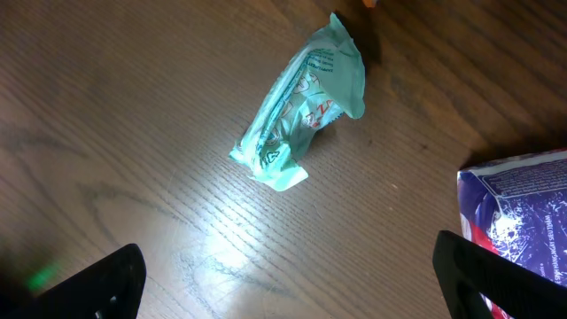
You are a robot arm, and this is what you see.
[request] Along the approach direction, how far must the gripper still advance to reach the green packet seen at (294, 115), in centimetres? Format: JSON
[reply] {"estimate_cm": 10.8}
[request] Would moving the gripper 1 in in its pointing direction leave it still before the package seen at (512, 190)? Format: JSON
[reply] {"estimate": true}
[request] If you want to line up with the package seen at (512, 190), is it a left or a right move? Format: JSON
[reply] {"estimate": "right"}
